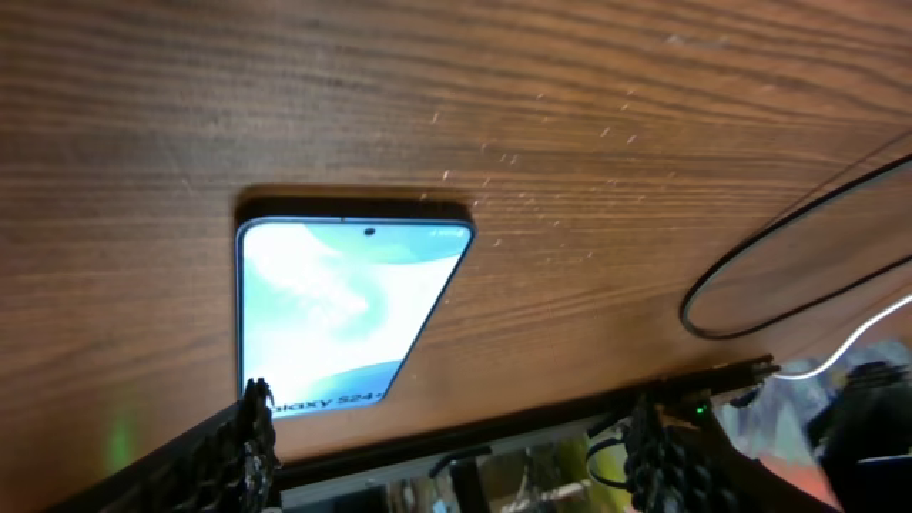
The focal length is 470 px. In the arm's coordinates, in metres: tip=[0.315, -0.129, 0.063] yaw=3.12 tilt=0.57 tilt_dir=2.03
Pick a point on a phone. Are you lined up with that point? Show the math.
Phone: at (349, 262)
Spot straight below the gripper: (383, 173)
Gap right in the image ≈ -0.016 m
Gap up in the image ≈ -0.031 m
Image right, in the arm's axes = (cos(yaw), sin(yaw)) = (cos(3.12), sin(3.12)) = (-1.000, 0.022)
Image up, in the arm's axes = (-sin(yaw), cos(yaw)) = (-0.022, -1.000)
Move = gap right * image right + gap up * image up = -0.016 * (-1.000, 0.022) + (-0.031) * (-0.022, -1.000) = (0.017, 0.031) m
New position = tip + move = (0.315, -0.129) + (0.017, 0.031) = (0.332, -0.098) m
Distance to move = sqrt(0.017^2 + 0.031^2) = 0.035 m
Lined up (within 0.02 m)? 0.035 >= 0.02, so no
